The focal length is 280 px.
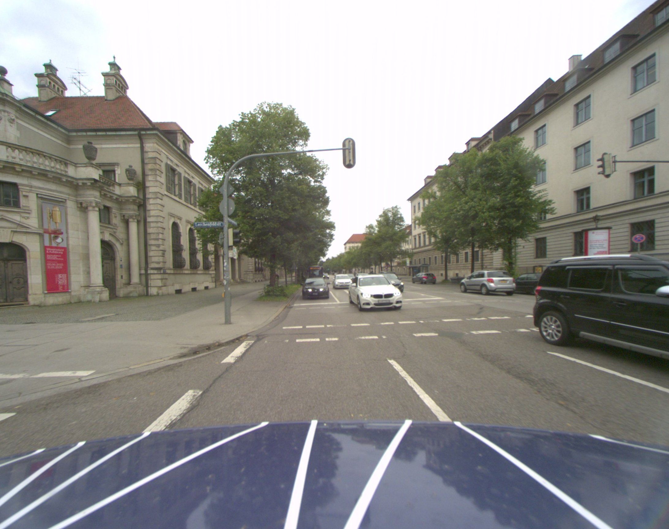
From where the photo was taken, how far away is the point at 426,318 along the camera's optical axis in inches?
375

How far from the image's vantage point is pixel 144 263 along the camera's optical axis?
65.4 feet

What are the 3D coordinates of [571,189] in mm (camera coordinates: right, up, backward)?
(23003, 7273, -29666)

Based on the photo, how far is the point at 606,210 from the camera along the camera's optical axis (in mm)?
26293

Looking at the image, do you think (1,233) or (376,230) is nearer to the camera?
(1,233)

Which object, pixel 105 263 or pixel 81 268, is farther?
pixel 105 263

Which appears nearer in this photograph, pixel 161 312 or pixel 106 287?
pixel 161 312

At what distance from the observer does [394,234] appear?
5741cm

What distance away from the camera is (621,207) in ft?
82.5

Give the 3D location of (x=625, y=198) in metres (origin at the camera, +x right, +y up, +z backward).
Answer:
(23.41, 5.22, -24.80)

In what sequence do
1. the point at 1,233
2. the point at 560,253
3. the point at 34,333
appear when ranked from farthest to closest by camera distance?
the point at 560,253
the point at 1,233
the point at 34,333

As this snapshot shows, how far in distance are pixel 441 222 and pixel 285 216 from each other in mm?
20829

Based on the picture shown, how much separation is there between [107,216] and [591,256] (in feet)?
115

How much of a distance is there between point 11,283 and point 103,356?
43.2 ft

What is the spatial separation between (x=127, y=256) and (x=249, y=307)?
12316 mm

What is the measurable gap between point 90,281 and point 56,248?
240 cm

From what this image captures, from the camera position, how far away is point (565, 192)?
30.4m

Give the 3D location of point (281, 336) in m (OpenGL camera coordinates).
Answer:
(-1.54, -2.06, -7.74)

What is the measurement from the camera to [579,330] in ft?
16.2

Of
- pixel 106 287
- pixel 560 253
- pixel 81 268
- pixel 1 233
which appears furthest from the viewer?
pixel 560 253

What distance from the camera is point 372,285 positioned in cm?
1336

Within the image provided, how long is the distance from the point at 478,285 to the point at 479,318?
10463 mm

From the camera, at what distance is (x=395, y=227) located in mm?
57789
